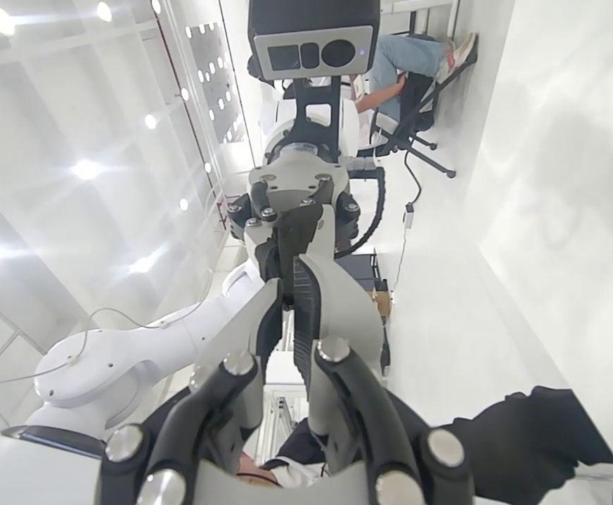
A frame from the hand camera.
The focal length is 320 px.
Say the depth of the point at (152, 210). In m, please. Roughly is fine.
5.5
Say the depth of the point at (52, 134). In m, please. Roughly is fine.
4.0
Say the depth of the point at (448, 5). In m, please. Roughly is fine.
2.3
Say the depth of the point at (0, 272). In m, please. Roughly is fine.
3.7
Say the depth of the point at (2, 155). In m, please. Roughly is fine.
3.5
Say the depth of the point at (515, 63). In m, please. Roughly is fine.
0.4
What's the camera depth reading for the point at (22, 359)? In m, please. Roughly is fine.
3.9
